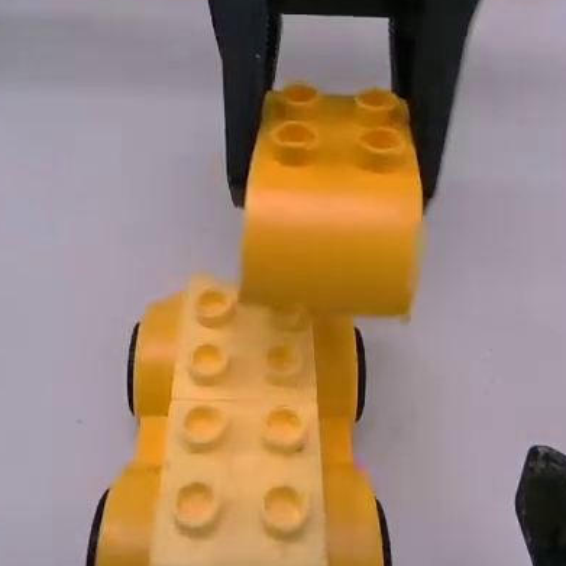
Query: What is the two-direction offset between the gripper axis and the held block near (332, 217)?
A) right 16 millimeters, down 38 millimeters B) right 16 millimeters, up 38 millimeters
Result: B
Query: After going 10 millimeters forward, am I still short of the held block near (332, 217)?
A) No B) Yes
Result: B
